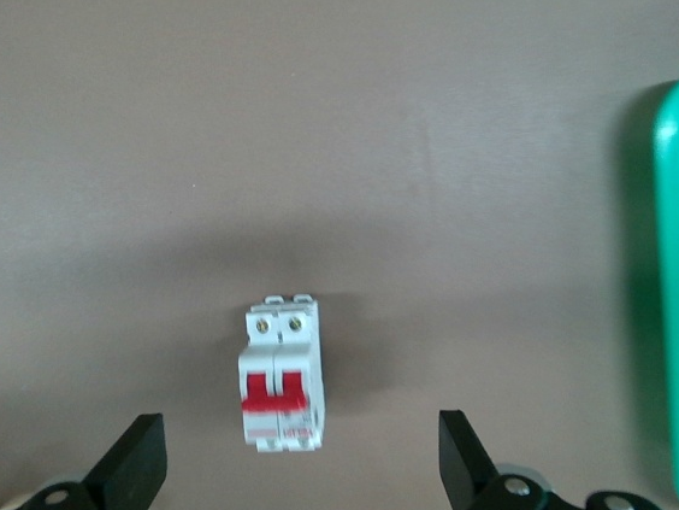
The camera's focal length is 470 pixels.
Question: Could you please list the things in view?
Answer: A white circuit breaker with a red switch, part of a green object and two black gripper fingers are in view on a plain greyish surface.

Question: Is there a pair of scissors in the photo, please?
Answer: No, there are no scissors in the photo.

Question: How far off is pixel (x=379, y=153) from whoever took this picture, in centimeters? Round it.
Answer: 28

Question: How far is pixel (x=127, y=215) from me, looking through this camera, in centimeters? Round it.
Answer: 29

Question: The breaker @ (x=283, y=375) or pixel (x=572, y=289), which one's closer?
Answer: breaker @ (x=283, y=375)

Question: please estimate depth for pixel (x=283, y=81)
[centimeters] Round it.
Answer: 27

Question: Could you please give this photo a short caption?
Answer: Circuit breaker below a robot gripper

